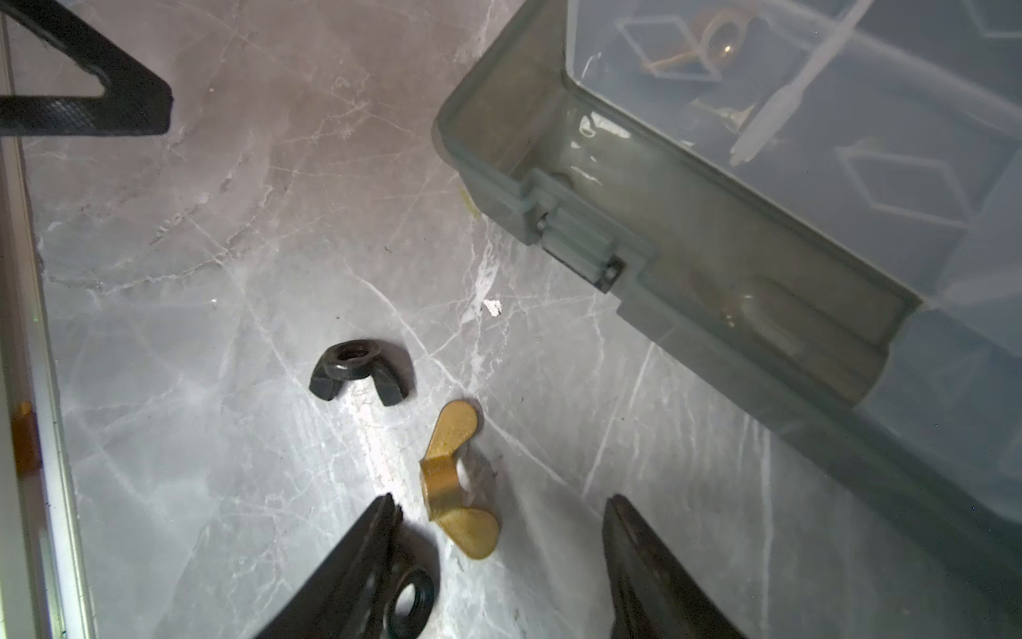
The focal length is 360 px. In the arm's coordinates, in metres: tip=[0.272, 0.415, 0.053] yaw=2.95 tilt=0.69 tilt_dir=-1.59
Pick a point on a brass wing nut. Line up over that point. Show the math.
Brass wing nut: pixel (470, 526)
Going straight down, the gripper lands at: (509, 480)
Offset right in the image: about -0.012 m
Offset up in the image: about -0.012 m
Image right, in the arm's axes = (cos(yaw), sin(yaw)) = (cos(2.95), sin(2.95)) = (-0.982, 0.190)
Image up, in the arm's axes = (-sin(yaw), cos(yaw)) = (-0.190, -0.982)
Move = offset right * image right + offset up * image up = -0.012 * (-0.982, 0.190) + (-0.012) * (-0.190, -0.982) = (0.014, 0.010) m
Goal = tip + move = (0.272, 0.415) + (0.014, 0.010) = (0.286, 0.425) m
Distance to move = sqrt(0.014^2 + 0.010^2) = 0.017 m
Lined up before moving (within 0.02 m)? 0.017 < 0.02, so yes
